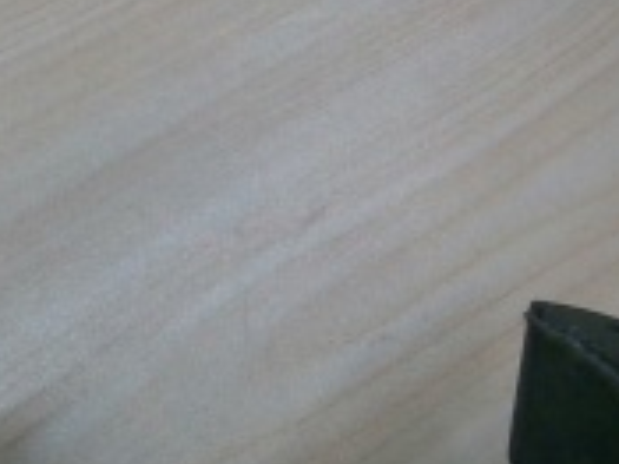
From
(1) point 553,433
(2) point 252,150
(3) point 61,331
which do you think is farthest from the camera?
(2) point 252,150

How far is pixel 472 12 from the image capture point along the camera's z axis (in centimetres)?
15.9

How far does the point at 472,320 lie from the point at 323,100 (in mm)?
47

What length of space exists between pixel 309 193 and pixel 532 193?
0.127ft

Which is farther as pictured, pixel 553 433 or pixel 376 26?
pixel 376 26

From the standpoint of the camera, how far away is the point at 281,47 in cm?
14.8

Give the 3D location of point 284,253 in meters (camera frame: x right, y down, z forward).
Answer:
(-0.005, 0.004, 0.128)

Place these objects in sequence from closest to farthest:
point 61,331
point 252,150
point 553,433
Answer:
1. point 553,433
2. point 61,331
3. point 252,150

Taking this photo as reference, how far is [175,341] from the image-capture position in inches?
4.64

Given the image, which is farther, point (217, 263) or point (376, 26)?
point (376, 26)

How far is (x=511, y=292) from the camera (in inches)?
5.19

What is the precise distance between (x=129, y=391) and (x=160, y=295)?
1.7 cm

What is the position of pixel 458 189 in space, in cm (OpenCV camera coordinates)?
(2.5, -0.7, 14.0)

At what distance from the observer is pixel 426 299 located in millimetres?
129

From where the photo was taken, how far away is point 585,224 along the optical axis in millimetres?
140

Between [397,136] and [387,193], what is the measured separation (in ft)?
0.039

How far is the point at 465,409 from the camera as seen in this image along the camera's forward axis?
0.121 meters

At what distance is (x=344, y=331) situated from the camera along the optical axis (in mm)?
124

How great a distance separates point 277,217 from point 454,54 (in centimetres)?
5.0

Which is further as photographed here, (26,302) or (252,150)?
(252,150)

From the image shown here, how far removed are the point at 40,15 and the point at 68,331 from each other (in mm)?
64

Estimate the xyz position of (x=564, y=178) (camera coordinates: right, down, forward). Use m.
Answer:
(0.043, -0.009, 0.144)

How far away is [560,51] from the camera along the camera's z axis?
0.518 feet
